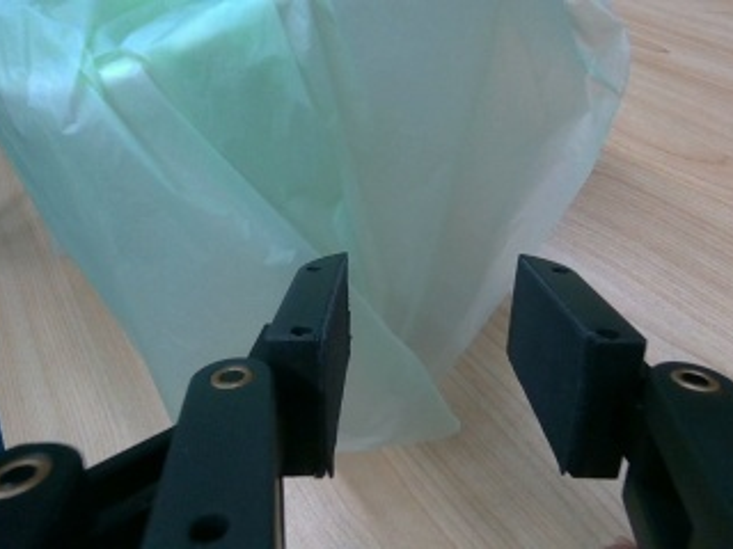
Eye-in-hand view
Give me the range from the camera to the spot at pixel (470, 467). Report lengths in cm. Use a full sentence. Relative to the camera, the spot at pixel (470, 467) sits at a depth of 18 cm.
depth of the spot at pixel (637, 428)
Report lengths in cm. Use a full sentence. From where the picture was taken, the spot at pixel (637, 428) is about 7 cm away.
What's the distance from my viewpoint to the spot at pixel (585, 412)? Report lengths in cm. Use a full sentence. The camera is separated from the spot at pixel (585, 412) by 8 cm.
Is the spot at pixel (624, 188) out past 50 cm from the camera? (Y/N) N
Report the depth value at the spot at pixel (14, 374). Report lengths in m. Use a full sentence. Relative to the camera, the spot at pixel (14, 374) sits at a depth of 0.26 m.
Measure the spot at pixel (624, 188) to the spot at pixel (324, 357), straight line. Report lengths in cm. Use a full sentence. Going straight from the spot at pixel (624, 188) to the spot at pixel (324, 357) covers 22 cm.
